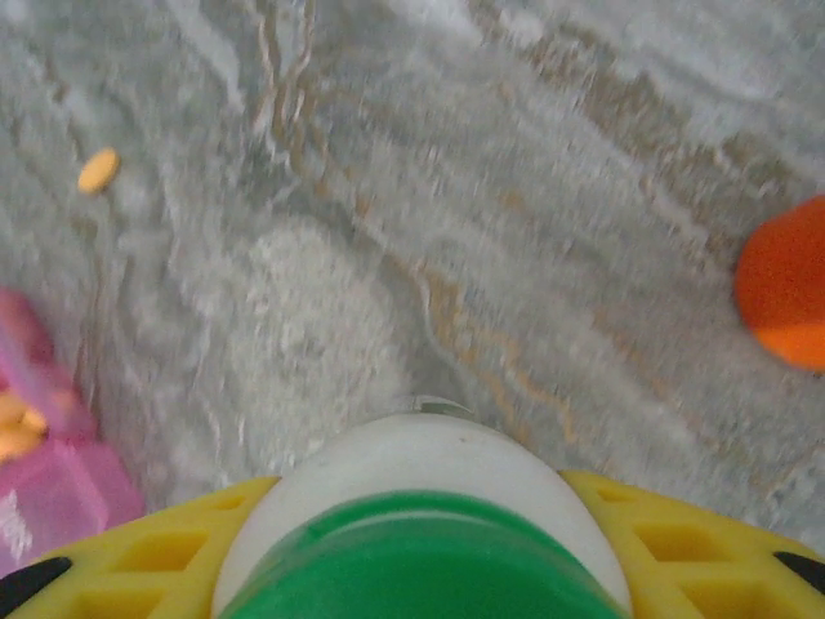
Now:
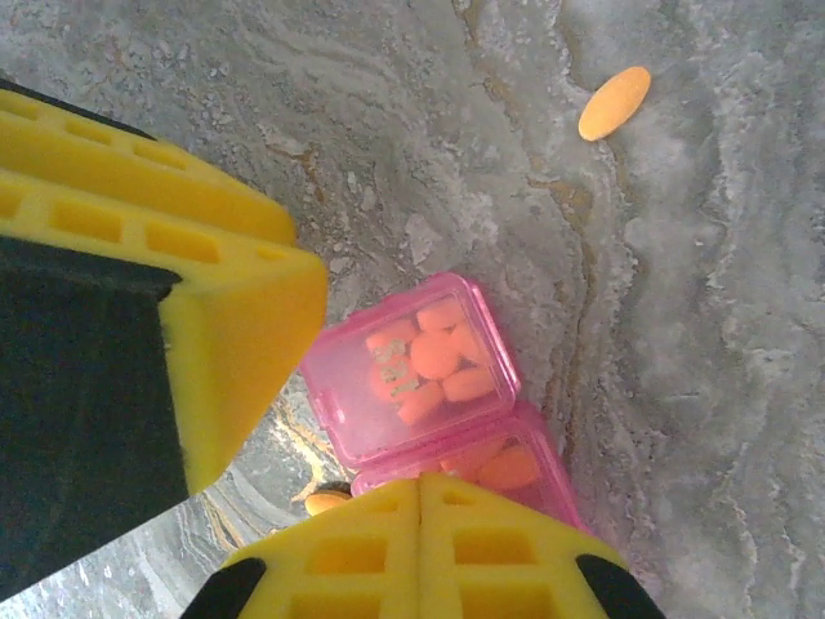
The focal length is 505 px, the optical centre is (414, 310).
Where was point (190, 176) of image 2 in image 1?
out of view
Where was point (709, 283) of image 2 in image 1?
[168, 265]
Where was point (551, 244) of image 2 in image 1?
[74, 257]
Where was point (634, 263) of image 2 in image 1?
[125, 261]
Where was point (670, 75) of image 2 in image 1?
[133, 154]
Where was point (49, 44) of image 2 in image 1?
out of view
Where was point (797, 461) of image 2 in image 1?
[229, 360]
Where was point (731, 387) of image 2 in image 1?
[188, 324]
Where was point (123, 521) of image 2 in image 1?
moved
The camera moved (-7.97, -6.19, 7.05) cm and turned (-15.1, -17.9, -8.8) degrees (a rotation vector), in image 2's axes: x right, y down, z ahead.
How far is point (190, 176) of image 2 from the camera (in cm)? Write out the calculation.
Same point in image 1: out of view, so can't triangulate
Estimated depth ≈ 9.8 cm
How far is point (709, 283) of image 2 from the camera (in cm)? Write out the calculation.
Same point in image 1: (168, 265)
Lens distortion: small
Corrected for the turn = (168, 265) rotated by (15.1, 17.9, 8.8) degrees = (352, 110)
Shift in x = 352 − 709 = -357 px
Pixels from centre = 352 − 414 = -62 px
Depth = (focal length × move right − pixels from centre × move ahead) ÷ shift = (505 × (-7.97) − (-62) × 7.05) ÷ (-357) = (-4024.85 − (-437.1)) ÷ (-357) = -3587.75 ÷ (-357) = 10.0 cm
